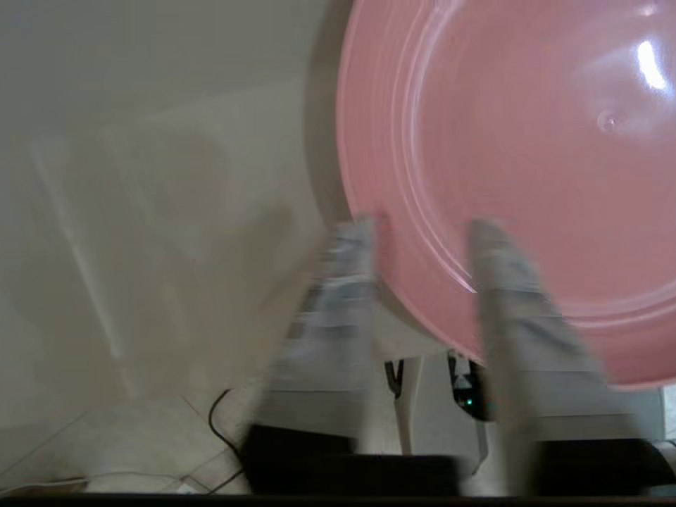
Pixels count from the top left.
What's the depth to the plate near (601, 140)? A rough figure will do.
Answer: 17cm.
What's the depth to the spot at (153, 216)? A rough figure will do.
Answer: 20cm.
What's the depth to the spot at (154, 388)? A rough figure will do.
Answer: 22cm.
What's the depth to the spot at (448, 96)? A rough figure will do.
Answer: 17cm.
